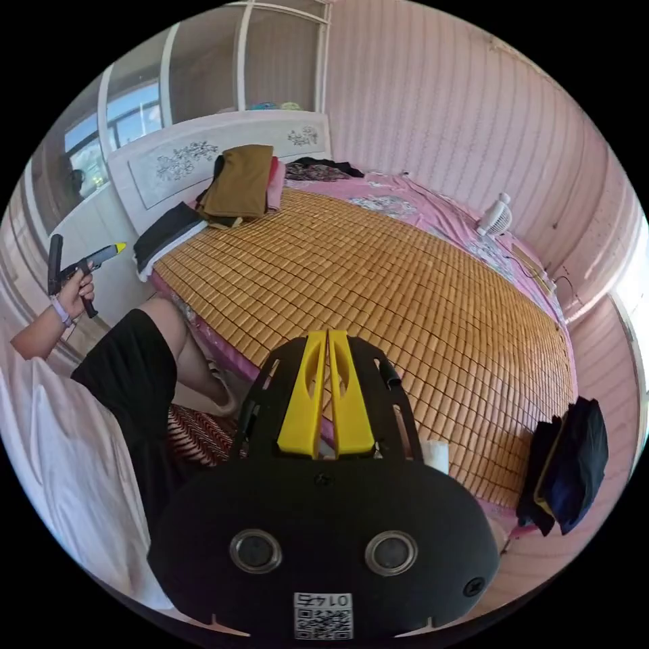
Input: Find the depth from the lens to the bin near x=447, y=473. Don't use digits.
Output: No bin in this image.
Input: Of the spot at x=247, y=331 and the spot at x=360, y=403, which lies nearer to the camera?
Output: The spot at x=360, y=403.
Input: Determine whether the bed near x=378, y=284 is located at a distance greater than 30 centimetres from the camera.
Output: Yes.
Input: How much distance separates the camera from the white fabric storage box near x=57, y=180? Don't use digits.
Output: No white fabric storage box in this image.
